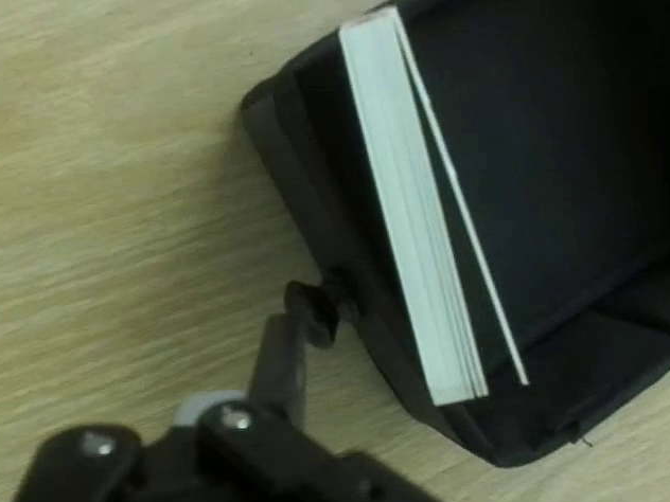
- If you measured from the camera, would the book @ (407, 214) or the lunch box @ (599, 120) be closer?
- the book
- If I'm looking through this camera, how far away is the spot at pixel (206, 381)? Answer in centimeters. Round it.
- roughly 27 centimeters
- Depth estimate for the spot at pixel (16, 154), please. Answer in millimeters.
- roughly 246 millimeters
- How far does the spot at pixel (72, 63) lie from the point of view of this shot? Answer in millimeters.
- roughly 248 millimeters
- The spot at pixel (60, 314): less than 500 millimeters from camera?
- yes
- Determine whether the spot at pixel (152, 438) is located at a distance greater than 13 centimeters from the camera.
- yes
